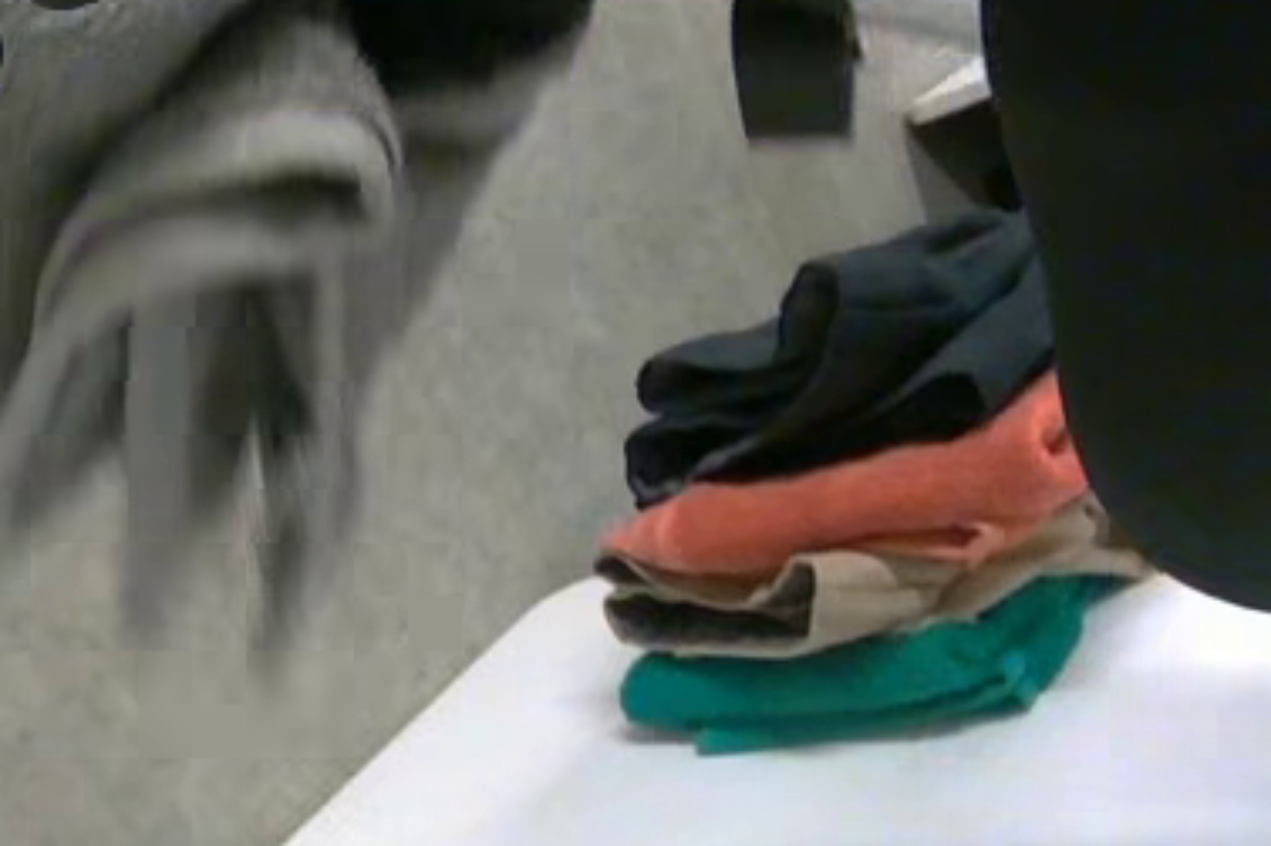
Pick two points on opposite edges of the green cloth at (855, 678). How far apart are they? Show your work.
Actual size ≈ 21.0 cm
Endpoints: (635, 721), (1082, 634)
Size in the image = √((1082 - 635)² + (721 - 634)²) = 455 px
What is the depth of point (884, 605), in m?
0.546
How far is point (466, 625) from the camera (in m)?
0.923
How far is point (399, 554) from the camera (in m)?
0.893
